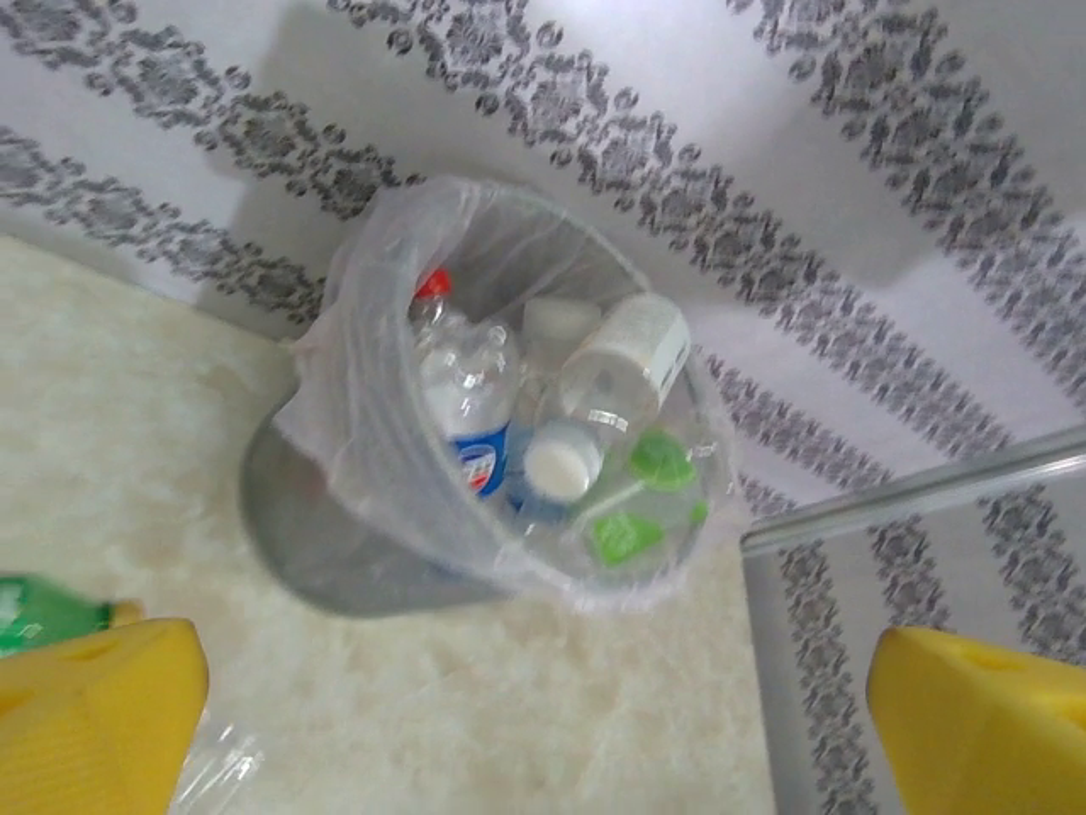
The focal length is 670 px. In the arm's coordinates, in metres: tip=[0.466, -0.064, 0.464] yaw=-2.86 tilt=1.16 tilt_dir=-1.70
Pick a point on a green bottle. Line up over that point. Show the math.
Green bottle: at (43, 612)
Spot straight below the gripper: (9, 771)
Error right in the image ≈ -0.020 m, after correcting for the viewing angle (in raw pixels, the point is right of the landing spot)
Error up in the image ≈ 0.076 m
Image right, in the arm's axes = (cos(yaw), sin(yaw)) = (cos(-2.86), sin(-2.86)) = (-0.961, -0.278)
Image up, in the arm's axes = (-sin(yaw), cos(yaw)) = (0.278, -0.961)
Move = error right × image right + error up × image up = -0.020 × (-0.961, -0.278) + 0.076 × (0.278, -0.961) = (0.040, -0.067) m
New position = tip + move = (0.466, -0.064) + (0.040, -0.067) = (0.506, -0.131) m
Distance to move = √(0.040² + (-0.067)²) = 0.078 m
Lined up before the move (within 0.02 m)? 0.078 ≥ 0.02, so no
